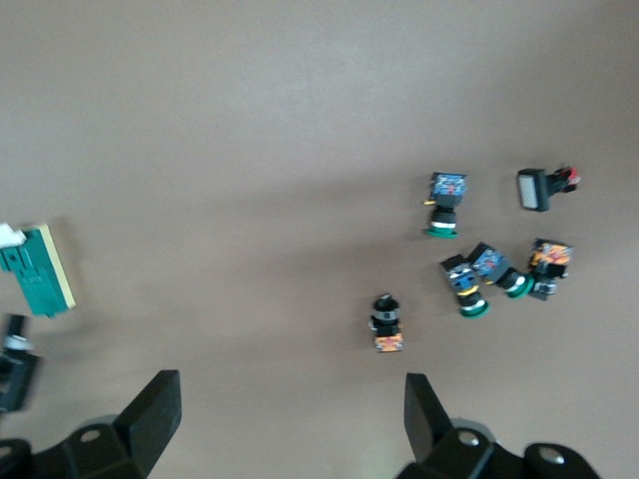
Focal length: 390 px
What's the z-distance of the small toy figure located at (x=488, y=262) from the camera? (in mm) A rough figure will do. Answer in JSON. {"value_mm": 483}
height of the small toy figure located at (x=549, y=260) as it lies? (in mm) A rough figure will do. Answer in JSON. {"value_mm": 27}
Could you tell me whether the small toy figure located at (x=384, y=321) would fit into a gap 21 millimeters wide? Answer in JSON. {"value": false}
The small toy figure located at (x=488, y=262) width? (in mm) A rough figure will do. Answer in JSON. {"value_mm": 36}
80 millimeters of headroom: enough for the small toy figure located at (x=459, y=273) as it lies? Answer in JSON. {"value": true}
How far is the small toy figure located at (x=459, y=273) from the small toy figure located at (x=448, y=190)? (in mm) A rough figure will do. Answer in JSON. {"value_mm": 107}
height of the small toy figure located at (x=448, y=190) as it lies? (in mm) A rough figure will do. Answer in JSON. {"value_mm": 27}
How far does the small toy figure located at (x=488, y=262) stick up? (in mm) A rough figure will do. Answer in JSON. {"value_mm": 29}
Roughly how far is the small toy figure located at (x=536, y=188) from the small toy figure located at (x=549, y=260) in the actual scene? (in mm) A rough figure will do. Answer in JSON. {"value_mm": 97}
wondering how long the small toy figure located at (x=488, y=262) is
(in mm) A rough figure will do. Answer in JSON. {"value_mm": 85}
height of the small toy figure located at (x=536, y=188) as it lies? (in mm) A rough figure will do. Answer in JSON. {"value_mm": 31}
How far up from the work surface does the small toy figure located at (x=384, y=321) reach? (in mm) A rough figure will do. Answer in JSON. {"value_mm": 30}
